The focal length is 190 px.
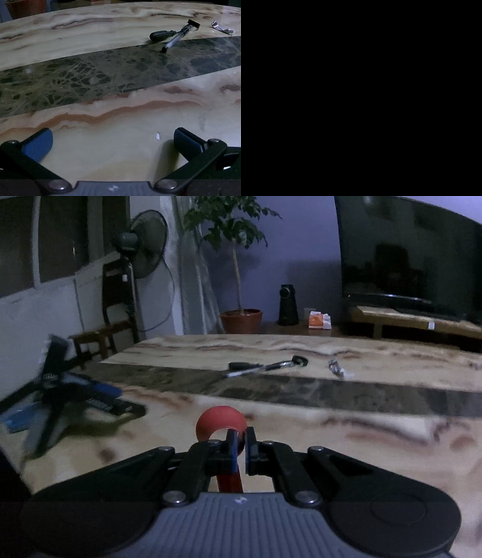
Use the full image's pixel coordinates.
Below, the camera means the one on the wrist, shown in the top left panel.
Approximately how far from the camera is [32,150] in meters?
0.109

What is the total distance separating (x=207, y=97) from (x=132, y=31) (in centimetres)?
20.5

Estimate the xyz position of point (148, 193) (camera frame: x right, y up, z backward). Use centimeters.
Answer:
(1.0, -3.3, -5.8)

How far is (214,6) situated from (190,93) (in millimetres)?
586

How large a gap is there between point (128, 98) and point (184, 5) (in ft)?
1.610

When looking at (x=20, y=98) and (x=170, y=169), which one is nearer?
(x=170, y=169)

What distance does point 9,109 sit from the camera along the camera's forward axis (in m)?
0.180

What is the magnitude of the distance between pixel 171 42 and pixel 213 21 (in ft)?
0.789

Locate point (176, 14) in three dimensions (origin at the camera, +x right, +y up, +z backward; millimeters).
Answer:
(149, 217, -439)

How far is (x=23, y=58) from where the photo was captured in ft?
0.855

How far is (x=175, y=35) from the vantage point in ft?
1.078

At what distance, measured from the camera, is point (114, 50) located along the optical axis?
279 millimetres

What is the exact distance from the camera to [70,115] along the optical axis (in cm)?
17.7

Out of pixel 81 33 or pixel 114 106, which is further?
pixel 81 33

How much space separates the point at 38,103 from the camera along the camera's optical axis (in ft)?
0.618

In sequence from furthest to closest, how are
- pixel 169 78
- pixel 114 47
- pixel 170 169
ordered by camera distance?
pixel 114 47 → pixel 169 78 → pixel 170 169

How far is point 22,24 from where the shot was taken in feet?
1.272

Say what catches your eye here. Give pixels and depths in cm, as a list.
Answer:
- small crumpled wrapper (218, 28): 38.3 cm
